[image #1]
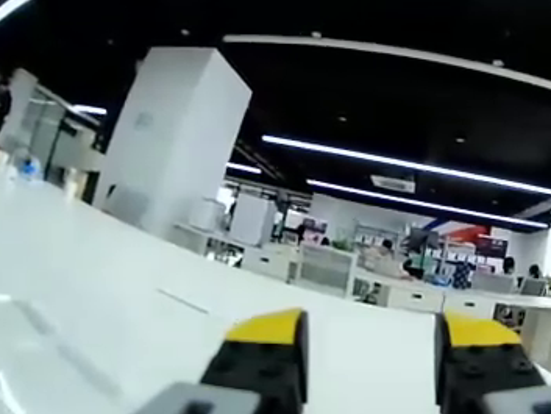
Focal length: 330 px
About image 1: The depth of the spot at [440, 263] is 14 feet.
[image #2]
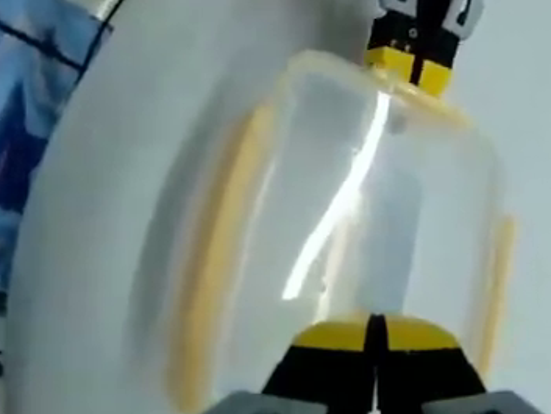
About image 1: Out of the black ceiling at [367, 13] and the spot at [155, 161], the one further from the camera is the spot at [155, 161].
